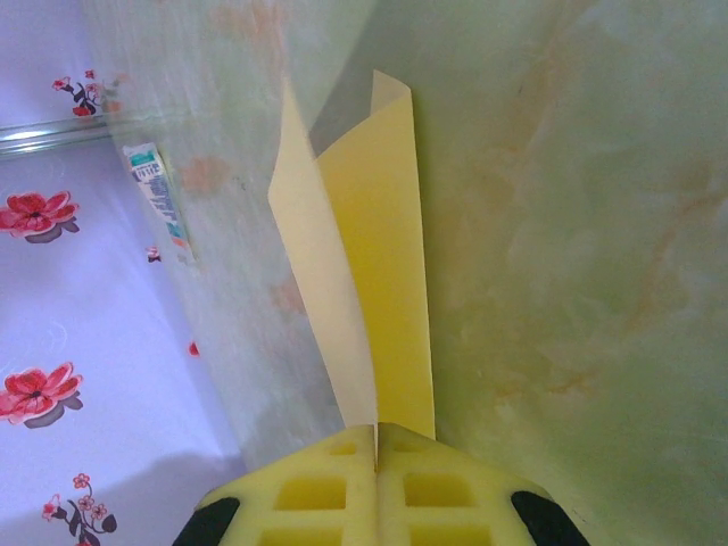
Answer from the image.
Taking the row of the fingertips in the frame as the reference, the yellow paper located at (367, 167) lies above it.
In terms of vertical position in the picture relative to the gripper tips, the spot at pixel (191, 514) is further down.
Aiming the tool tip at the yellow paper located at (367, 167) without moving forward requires 0.2 cm left and 5.0 cm up.
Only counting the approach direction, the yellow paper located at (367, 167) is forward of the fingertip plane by 4.1 cm.
